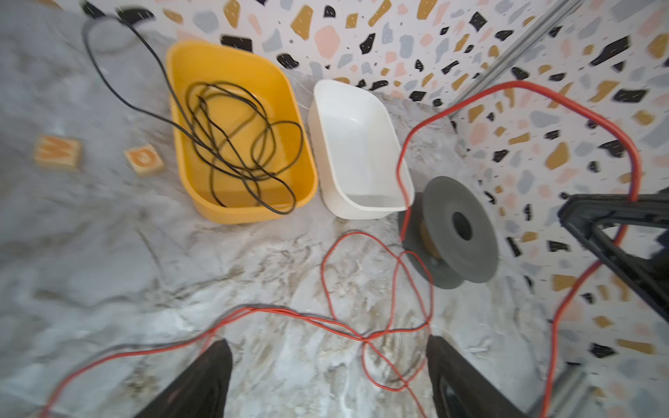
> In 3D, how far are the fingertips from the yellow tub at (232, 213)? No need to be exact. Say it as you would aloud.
Eight inches
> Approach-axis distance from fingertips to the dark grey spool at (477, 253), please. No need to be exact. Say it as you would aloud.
Twelve inches
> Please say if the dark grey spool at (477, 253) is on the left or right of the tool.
Right
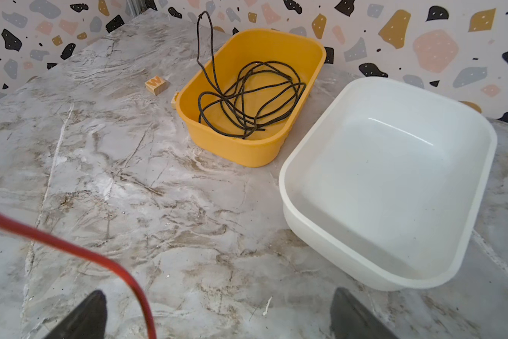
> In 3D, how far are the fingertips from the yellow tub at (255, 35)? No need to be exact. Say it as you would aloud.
Eighteen inches
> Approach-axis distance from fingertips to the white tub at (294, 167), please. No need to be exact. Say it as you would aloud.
Eight inches
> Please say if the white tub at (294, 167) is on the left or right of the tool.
Right
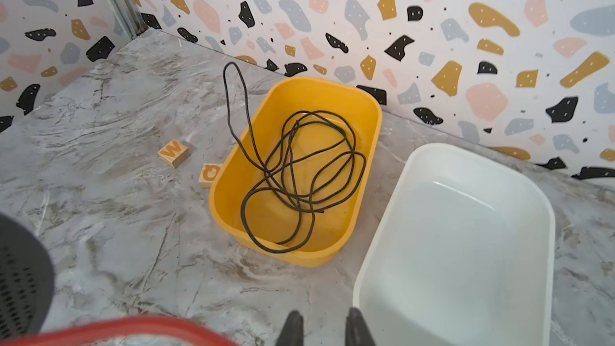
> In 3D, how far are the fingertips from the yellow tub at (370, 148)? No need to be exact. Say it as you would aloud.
Eleven inches
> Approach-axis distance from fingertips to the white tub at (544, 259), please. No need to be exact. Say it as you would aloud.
Six inches
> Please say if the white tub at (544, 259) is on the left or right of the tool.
Right
